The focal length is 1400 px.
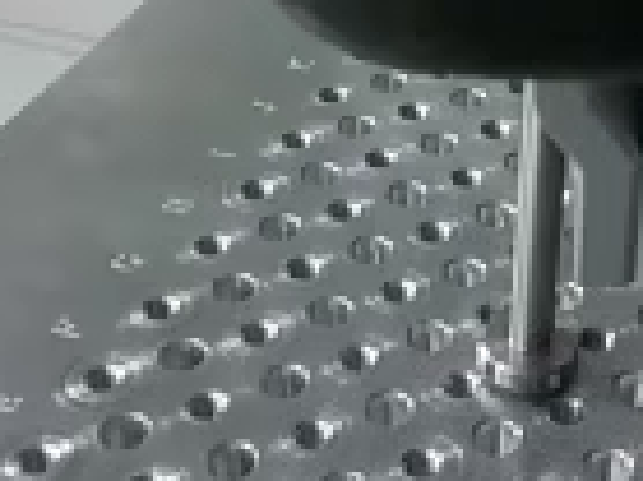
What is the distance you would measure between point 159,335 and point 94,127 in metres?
0.073

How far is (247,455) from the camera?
24.9cm

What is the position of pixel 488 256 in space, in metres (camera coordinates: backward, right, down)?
(-0.285, 0.034, 0.003)

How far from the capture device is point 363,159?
31.3 centimetres

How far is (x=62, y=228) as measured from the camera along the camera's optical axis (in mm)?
298

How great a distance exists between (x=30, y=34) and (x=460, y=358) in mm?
1490

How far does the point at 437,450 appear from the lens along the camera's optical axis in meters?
0.245

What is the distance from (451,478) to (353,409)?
0.92 inches

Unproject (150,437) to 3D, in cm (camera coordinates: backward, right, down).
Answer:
(-25.1, -2.9, 3.4)

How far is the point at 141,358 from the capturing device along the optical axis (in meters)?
0.267

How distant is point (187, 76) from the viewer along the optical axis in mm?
343

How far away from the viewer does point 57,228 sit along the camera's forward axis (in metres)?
0.299

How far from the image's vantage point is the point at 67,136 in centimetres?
32.5

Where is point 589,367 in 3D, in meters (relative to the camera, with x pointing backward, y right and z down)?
(-0.259, 0.050, 0.024)

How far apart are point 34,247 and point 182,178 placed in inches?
1.39

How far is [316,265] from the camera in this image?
0.287 metres
